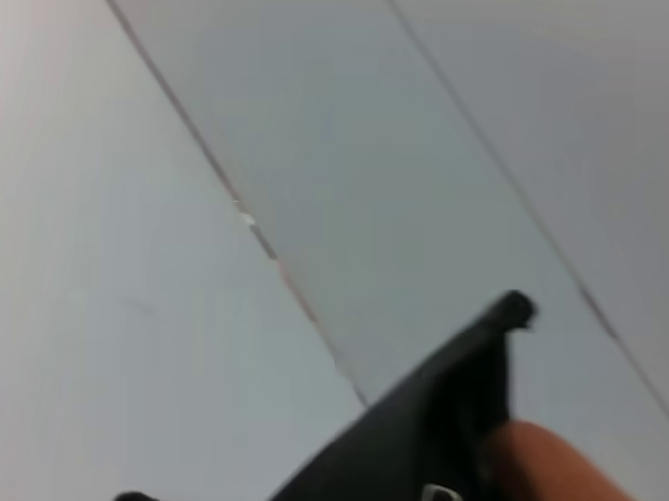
the point at (546, 281) camera depth ... 71 cm
the point at (624, 88) observed depth ... 59 cm
the point at (377, 388) observed depth ... 94 cm
